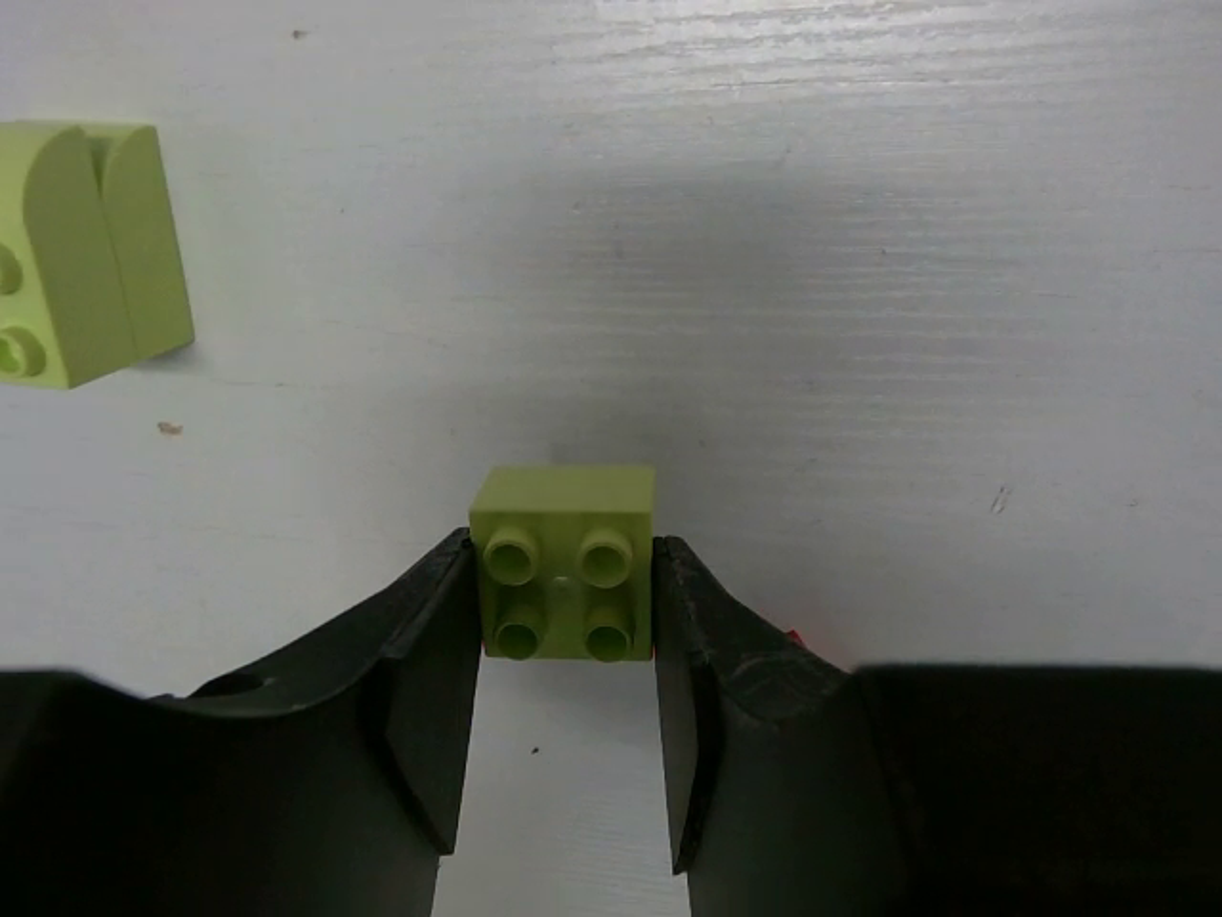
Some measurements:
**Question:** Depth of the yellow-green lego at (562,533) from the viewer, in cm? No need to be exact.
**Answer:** 13cm

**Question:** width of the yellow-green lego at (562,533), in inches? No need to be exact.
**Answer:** 1in

